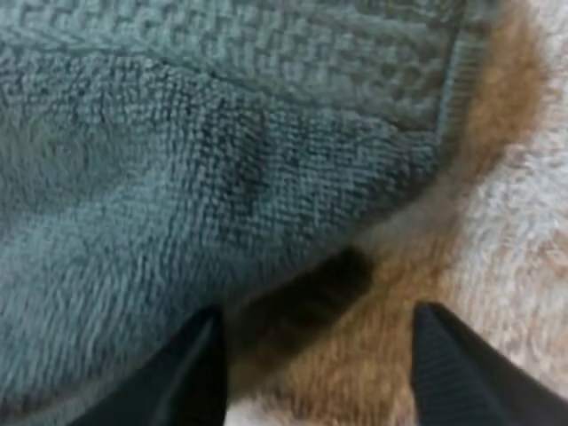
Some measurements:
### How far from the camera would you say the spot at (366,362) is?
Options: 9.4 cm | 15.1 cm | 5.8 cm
15.1 cm

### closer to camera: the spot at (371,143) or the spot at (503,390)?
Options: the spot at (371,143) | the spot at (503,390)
the spot at (503,390)

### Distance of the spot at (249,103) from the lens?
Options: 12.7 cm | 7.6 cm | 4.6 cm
12.7 cm

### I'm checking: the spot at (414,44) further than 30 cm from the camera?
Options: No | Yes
No

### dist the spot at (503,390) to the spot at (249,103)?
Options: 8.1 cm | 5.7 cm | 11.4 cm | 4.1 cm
8.1 cm

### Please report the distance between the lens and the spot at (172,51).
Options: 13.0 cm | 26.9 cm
13.0 cm

